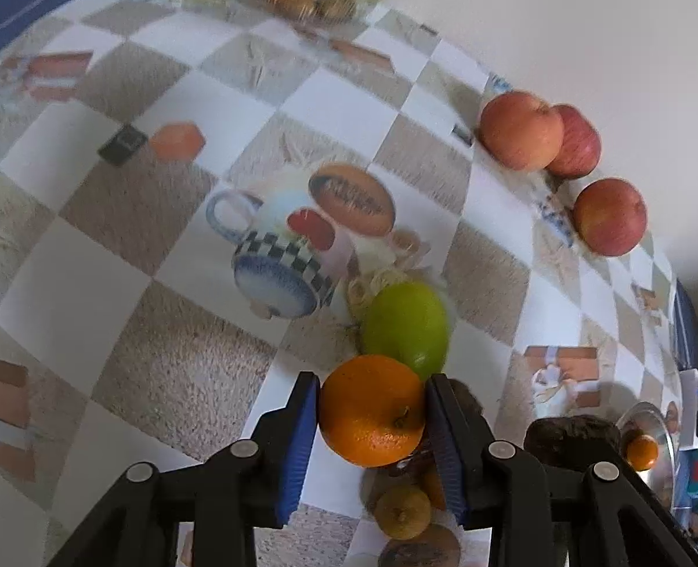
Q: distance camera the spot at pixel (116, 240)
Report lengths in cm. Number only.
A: 14.1
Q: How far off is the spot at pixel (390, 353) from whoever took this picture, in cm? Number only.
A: 14.7
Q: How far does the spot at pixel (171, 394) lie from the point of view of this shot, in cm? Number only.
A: 13.1
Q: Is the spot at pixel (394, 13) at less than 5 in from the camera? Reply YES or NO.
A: NO
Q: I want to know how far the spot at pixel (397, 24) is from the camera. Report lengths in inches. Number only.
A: 11.8
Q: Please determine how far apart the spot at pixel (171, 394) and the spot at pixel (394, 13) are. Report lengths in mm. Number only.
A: 403
